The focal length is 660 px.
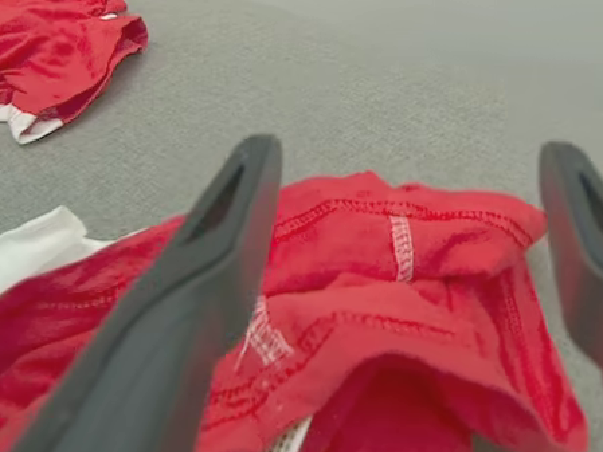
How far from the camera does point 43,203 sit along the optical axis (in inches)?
13.76

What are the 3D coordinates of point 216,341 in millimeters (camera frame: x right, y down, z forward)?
(-10, 14, 86)

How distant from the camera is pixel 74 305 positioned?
0.733 ft

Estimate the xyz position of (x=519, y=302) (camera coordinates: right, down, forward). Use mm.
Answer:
(73, 26, 218)

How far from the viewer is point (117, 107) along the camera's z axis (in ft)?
1.366

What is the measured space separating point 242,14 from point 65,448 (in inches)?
20.52

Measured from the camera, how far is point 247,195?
9.5cm

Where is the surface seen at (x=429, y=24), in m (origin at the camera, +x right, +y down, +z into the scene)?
(0.155, -0.249, 0.777)

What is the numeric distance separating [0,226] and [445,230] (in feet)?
0.745

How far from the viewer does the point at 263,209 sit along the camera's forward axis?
9.8cm

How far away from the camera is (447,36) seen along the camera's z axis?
0.763m

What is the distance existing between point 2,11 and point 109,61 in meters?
0.108

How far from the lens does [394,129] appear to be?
0.366m

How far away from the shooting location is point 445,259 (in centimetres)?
21.1

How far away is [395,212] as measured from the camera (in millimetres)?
220

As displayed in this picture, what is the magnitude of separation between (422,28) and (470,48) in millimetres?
75
